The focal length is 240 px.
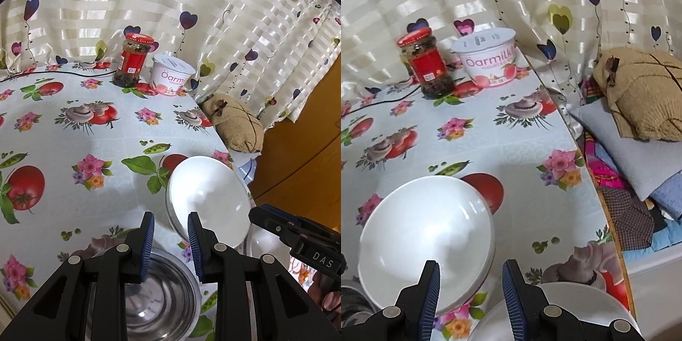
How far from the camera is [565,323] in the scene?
67mm

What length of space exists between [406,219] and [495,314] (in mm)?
106

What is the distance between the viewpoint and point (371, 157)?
1.124ft

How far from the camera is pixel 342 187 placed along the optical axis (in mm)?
311

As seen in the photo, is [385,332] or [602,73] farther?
[602,73]

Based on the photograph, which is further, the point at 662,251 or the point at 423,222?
the point at 662,251

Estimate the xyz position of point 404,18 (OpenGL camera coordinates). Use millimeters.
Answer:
(-196, 326, -375)

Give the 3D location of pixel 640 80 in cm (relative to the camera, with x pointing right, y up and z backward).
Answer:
(26.6, 18.9, -40.0)

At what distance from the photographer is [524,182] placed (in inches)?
10.02

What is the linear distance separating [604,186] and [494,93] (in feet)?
1.059

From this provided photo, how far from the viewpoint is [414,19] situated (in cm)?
38.2

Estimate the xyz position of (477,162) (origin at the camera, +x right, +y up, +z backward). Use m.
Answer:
(-0.041, 0.010, -0.286)

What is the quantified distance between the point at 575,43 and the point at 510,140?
1.176 ft

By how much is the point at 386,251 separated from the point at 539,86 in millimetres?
324

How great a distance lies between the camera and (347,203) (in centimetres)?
28.6

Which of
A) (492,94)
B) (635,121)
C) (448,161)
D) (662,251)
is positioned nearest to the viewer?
(448,161)

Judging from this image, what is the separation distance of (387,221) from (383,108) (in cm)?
38.3

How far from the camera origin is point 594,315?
0.371 feet

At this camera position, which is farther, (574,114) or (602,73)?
(574,114)

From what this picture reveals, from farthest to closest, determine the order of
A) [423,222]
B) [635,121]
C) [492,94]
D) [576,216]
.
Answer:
[635,121]
[492,94]
[576,216]
[423,222]

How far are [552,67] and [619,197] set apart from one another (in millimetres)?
328

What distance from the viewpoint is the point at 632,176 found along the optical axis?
17.75 inches

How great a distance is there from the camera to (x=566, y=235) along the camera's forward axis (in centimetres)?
20.7
